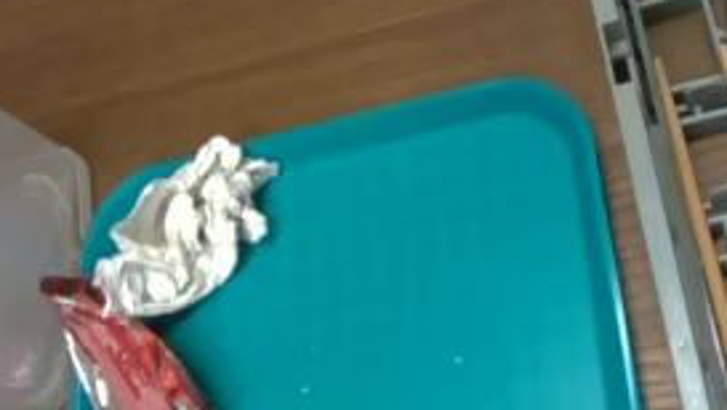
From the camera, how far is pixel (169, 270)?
48.5 cm
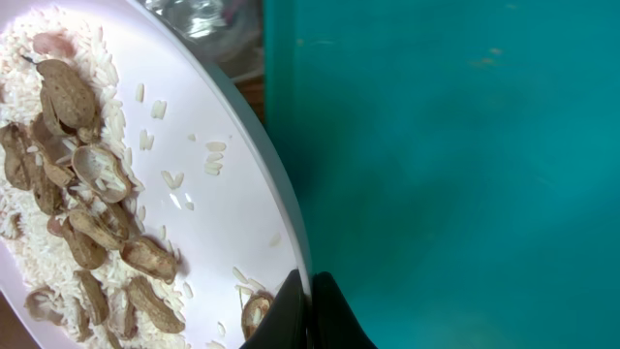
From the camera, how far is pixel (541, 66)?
15.9 cm
